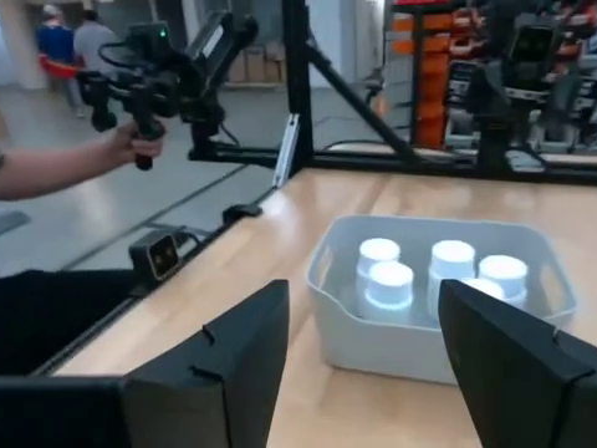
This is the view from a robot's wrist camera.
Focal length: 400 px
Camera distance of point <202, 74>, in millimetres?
825 millimetres.
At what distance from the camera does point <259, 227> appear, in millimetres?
592 millimetres.
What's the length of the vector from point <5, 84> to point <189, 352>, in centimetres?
660.4 centimetres.
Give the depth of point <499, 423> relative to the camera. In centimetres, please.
7.4 centimetres.
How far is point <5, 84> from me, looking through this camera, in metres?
5.273 metres.
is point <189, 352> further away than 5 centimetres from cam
Yes.
